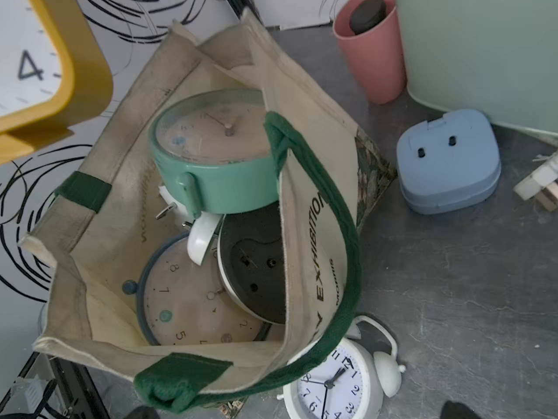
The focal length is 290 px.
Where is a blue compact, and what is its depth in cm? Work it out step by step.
Location: (449, 158)
Edge pixels: (438, 119), (459, 208)
Size in the image = sqrt((459 - 438)**2 + (208 - 119)**2) = 91 px
Real size ~ 9.3 cm
Depth = focal length * real size / size in the image = 290 * 9.3 / 91 = 29.6 cm
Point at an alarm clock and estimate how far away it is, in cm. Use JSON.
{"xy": [335, 399], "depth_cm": 26.7}
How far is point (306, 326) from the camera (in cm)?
15.4
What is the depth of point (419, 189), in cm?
29.2
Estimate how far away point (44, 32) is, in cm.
10.9
